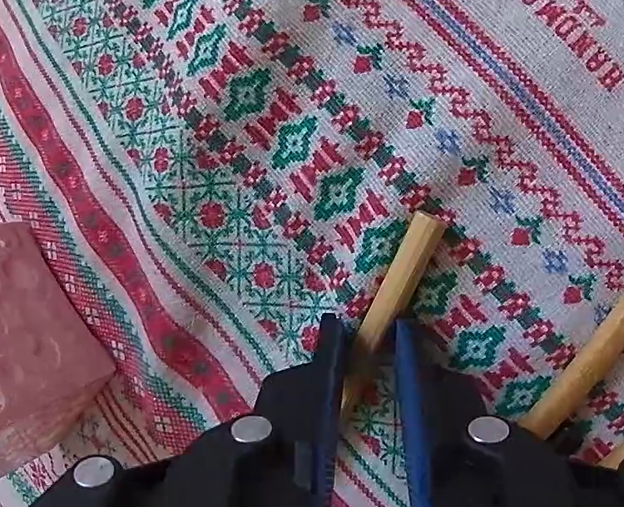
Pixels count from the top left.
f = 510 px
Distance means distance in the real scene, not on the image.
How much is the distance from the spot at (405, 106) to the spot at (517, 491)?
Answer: 8.0 cm
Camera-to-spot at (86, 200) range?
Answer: 14.8 cm
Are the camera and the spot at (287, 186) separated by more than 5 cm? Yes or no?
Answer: yes
